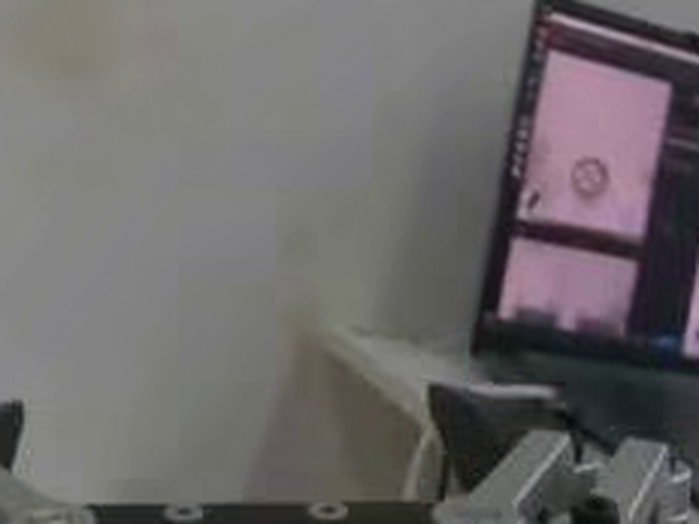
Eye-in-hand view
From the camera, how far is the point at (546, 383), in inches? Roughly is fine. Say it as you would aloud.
twenty-five inches

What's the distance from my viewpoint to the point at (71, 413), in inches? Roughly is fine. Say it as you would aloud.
twenty-seven inches

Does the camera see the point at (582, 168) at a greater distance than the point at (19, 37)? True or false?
true

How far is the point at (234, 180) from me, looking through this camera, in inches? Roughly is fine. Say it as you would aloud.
twenty-eight inches

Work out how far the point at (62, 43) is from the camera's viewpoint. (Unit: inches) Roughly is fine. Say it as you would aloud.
twenty-five inches

